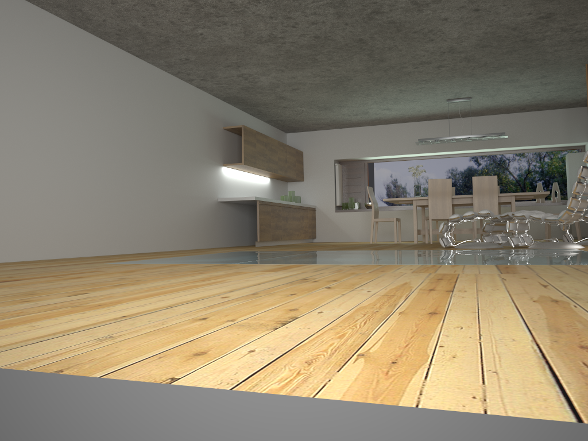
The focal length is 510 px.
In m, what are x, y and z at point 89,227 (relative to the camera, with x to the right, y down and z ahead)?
(-2.20, 0.24, 5.49)

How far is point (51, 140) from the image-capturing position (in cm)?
504

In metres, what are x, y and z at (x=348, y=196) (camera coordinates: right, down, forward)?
(1.20, -0.19, 11.26)

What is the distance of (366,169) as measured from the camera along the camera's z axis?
36.7ft

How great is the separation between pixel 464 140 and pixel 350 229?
10.5 ft

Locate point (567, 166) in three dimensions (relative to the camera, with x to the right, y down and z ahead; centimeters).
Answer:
(499, -71, 929)

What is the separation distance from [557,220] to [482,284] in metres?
3.79

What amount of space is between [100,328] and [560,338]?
0.97 m

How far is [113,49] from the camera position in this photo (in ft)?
19.6

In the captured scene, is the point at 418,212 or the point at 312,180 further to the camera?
the point at 312,180

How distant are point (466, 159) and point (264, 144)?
4313 millimetres

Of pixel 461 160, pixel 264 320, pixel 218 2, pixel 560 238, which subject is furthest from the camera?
pixel 461 160

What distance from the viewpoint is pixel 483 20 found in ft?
17.9

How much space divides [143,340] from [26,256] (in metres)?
4.28

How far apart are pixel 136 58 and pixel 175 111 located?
1010mm

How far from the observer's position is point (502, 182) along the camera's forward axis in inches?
404

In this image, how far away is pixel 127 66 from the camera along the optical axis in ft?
20.3

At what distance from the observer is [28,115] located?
188 inches

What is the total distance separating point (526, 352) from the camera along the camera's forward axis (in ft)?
2.81

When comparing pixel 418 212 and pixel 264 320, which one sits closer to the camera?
pixel 264 320

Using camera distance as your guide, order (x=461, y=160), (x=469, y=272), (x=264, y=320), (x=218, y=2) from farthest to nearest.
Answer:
(x=461, y=160)
(x=218, y=2)
(x=469, y=272)
(x=264, y=320)

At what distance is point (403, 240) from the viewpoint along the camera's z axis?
1045cm

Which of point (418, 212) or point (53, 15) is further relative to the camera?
point (418, 212)
